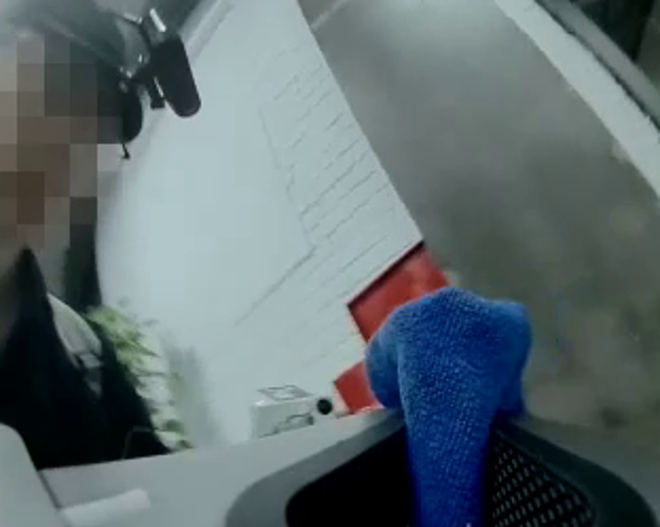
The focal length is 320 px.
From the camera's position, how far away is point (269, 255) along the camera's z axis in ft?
4.214

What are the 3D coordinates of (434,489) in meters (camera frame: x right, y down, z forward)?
(0.027, 0.070, 0.083)

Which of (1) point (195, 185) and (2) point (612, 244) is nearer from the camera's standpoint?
(2) point (612, 244)

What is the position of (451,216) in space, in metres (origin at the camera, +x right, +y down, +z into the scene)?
(0.215, -0.086, 0.548)

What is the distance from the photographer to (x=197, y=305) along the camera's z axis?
1720 millimetres

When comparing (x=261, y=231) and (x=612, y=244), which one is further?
(x=261, y=231)

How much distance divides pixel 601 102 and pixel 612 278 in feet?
1.533

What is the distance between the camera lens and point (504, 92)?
1.538 feet

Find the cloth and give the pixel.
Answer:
[451,362]

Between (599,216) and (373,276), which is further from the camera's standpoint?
(373,276)

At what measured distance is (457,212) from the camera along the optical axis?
1.766 ft

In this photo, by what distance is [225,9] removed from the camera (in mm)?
1590

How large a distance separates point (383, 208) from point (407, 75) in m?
0.392

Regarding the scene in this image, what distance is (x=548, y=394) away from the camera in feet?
1.412

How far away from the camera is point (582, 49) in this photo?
1.697ft

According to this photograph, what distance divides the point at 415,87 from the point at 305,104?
2.090 ft

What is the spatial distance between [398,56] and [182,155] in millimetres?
1535

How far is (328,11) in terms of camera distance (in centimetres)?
77.9
